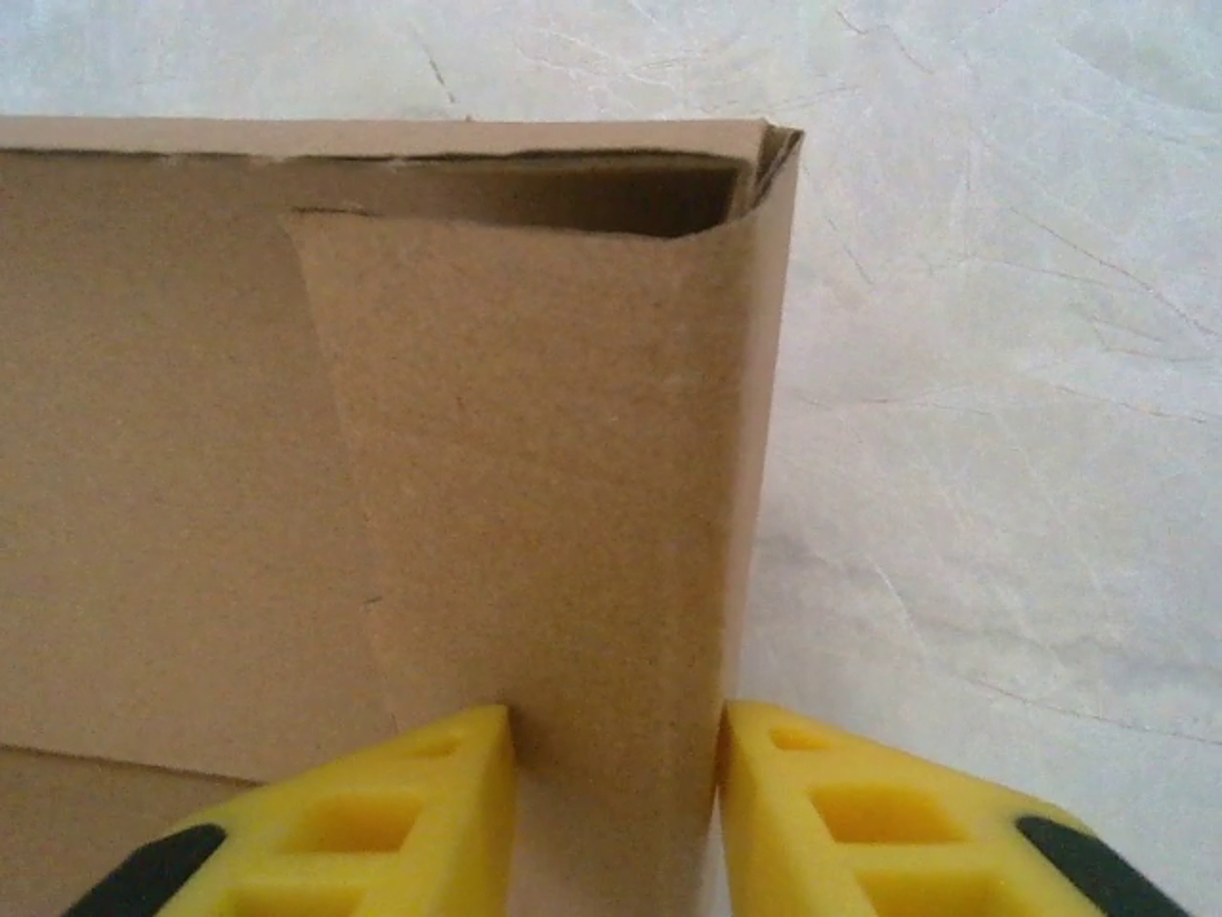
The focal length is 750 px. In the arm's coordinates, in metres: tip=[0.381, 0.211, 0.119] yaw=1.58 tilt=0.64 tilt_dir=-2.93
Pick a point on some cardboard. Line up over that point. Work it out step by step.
Cardboard: at (384, 411)
Where the gripper would land: (614, 744)
Gap right in the picture ≈ -0.021 m
Gap up in the picture ≈ 0.038 m
Picture right, in the arm's axes = (cos(yaw), sin(yaw)) = (cos(1.58), sin(1.58)) = (-0.009, 1.000)
Picture up, in the arm's axes = (-sin(yaw), cos(yaw)) = (-1.000, -0.009)
Move = gap right × picture right + gap up × picture up = -0.021 × (-0.009, 1.000) + 0.038 × (-1.000, -0.009) = (-0.038, -0.021) m
Goal = tip + move = (0.381, 0.211) + (-0.038, -0.021) = (0.343, 0.190) m
Length of the move = √((-0.038)² + (-0.021)²) = 0.043 m
Lined up already (within 0.02 m)? 0.043 ≥ 0.02, so no
